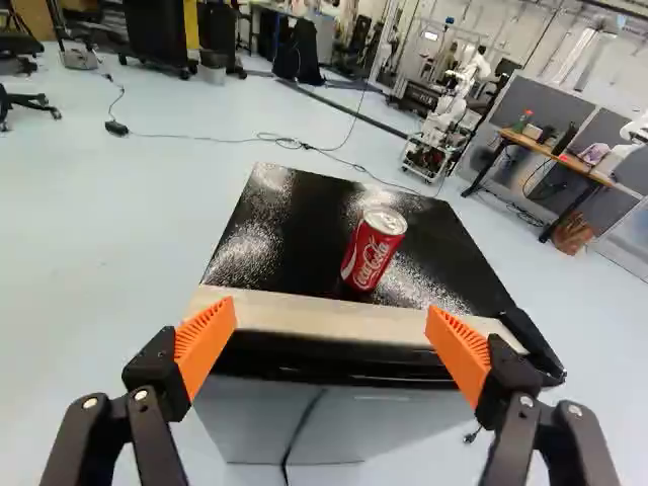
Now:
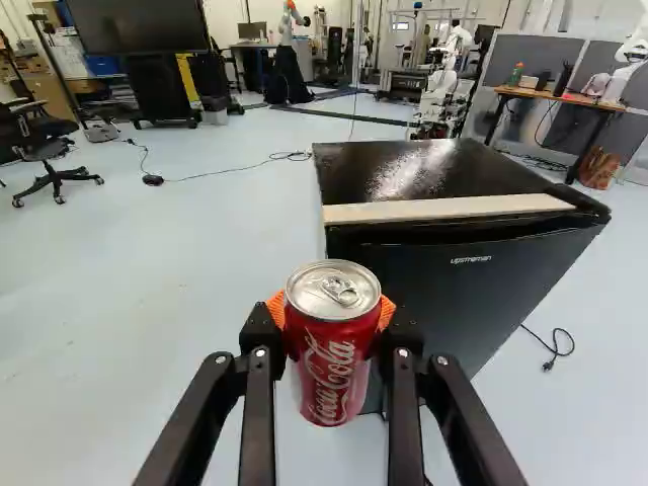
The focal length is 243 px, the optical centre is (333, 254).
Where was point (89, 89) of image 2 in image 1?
[81, 7]
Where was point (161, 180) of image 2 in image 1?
[125, 131]
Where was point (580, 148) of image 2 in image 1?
[562, 209]
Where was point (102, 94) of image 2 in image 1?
[94, 16]
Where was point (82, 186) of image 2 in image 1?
[34, 117]
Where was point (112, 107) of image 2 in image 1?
[101, 34]
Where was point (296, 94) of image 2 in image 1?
[306, 74]
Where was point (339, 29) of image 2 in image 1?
[368, 20]
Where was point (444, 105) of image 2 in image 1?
[447, 132]
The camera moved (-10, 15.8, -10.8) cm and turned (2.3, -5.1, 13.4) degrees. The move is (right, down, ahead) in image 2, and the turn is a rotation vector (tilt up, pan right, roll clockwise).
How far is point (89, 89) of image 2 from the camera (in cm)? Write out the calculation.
Match in image 1: (81, 7)
Lens distortion: too large to triangulate
Estimated depth ≈ 386.5 cm
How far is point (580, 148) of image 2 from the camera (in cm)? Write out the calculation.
Match in image 1: (562, 209)
Lens distortion: too large to triangulate
Estimated depth ≈ 259.3 cm
